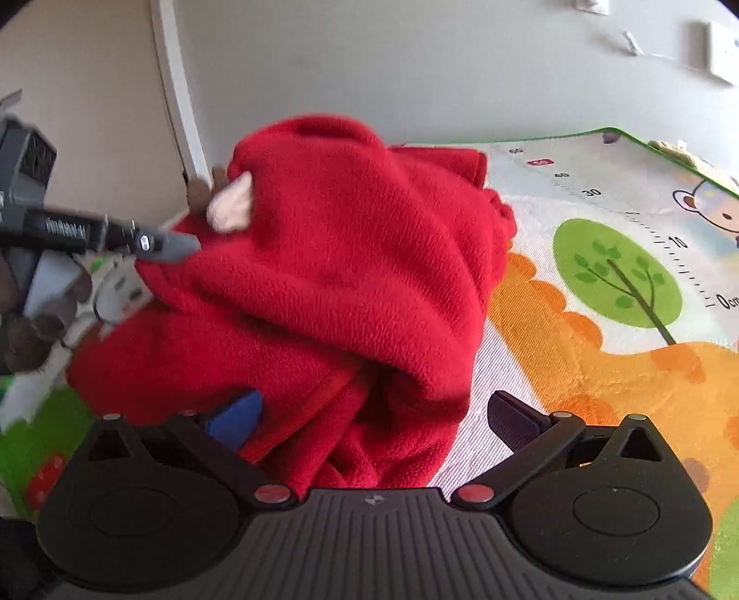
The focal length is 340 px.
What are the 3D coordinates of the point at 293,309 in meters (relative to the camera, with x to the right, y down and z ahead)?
(-0.034, -0.001, 0.139)

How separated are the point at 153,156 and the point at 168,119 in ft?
0.58

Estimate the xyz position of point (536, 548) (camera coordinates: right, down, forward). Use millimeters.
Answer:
(26, 38, 41)

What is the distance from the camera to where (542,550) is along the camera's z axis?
4.0cm

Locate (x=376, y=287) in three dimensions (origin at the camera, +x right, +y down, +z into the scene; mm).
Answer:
(0, -10, 147)

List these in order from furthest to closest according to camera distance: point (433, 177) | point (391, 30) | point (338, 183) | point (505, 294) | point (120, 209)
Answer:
point (120, 209), point (391, 30), point (505, 294), point (433, 177), point (338, 183)

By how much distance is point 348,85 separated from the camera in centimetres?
87.5

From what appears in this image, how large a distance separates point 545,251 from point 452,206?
150 millimetres

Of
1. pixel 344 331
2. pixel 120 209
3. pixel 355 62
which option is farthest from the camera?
pixel 120 209

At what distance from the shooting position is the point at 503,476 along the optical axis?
6.3cm

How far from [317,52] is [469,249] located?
1.02 m

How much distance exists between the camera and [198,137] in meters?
1.21

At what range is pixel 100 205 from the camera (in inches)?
39.02

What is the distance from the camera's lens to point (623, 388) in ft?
0.60

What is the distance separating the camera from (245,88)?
38.95 inches

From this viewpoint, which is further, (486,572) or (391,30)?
(391,30)

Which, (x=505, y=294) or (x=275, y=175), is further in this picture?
(x=505, y=294)

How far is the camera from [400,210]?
166 millimetres

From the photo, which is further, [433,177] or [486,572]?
[433,177]

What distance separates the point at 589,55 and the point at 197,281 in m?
0.96

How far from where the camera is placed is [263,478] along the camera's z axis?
0.204 ft

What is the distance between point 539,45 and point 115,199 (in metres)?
1.54

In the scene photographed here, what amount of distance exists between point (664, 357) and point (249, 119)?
135.3cm
